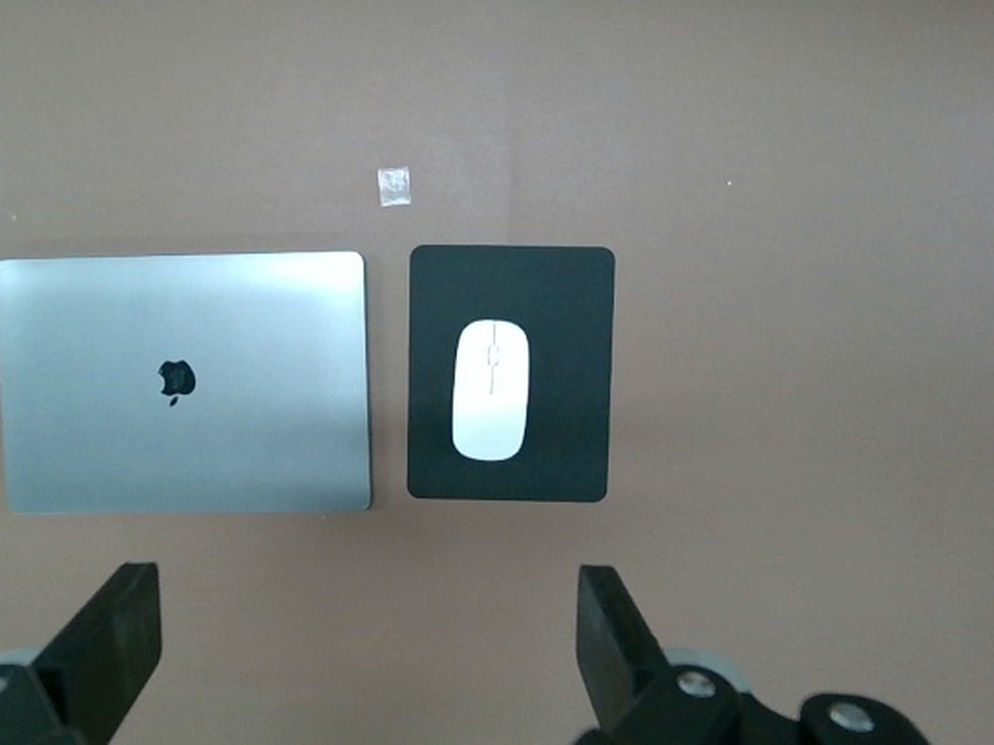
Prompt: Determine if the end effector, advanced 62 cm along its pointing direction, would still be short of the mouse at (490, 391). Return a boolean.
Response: false

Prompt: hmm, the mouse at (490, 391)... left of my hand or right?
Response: right

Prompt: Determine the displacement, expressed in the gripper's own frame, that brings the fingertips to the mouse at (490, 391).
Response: right 7.1 cm, down 3.6 cm and forward 41.0 cm

